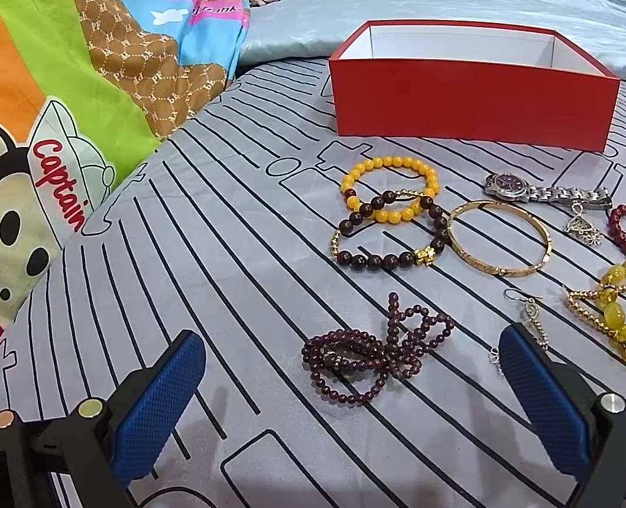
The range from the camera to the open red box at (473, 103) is 22.9 centimetres.
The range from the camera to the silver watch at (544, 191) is 19.4 centimetres.
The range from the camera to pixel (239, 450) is 13.0 centimetres.
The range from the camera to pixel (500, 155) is 23.3 centimetres.
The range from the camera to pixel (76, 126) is 25.2 centimetres.
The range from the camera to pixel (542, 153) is 22.7 centimetres.
